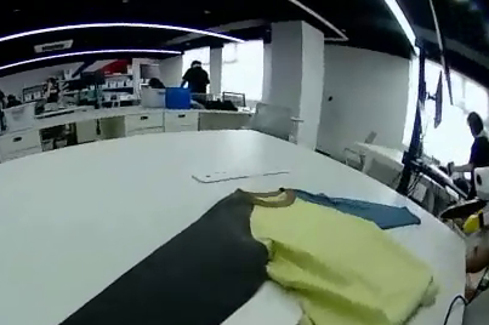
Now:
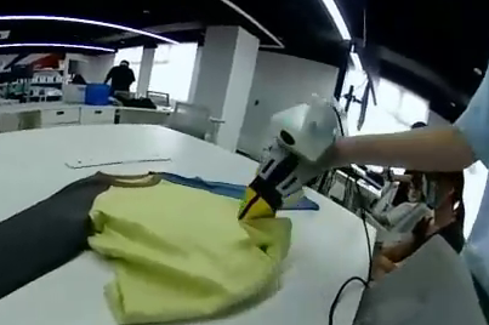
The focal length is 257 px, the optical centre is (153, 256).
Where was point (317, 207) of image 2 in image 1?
[419, 222]
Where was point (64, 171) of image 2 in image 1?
[193, 186]
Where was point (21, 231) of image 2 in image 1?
[188, 257]
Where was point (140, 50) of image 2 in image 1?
[206, 50]
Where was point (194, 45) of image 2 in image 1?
[260, 42]
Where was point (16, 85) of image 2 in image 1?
[87, 92]
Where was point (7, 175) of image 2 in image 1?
[136, 188]
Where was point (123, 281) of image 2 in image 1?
[312, 314]
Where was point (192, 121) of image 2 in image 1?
[274, 122]
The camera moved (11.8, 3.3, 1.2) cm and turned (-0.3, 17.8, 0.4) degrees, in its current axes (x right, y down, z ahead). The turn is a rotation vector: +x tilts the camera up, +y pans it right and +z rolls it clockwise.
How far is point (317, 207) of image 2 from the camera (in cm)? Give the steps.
In image 1: (419, 222)
Lens distortion: too large to triangulate
Depth ≈ 58.4 cm
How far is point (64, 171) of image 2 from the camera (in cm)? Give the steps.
In image 1: (193, 186)
Lens distortion: too large to triangulate
Depth ≈ 50.2 cm
